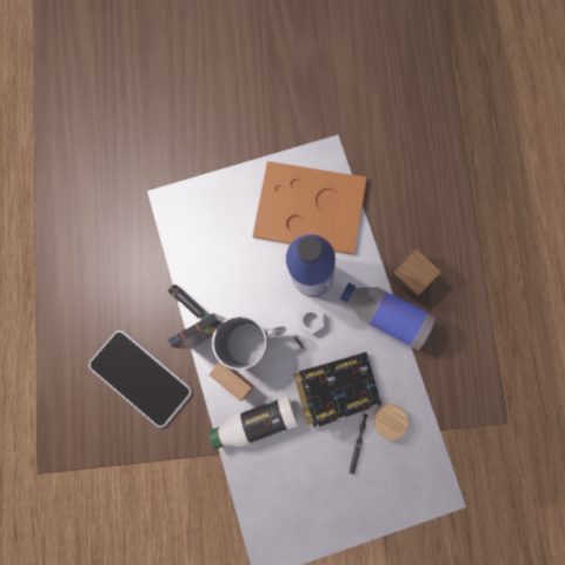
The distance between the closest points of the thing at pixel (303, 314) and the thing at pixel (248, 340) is 0.9in.
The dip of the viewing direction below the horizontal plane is 80 degrees.
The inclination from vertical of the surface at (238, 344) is 90 degrees.
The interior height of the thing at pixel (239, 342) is 3.2in.
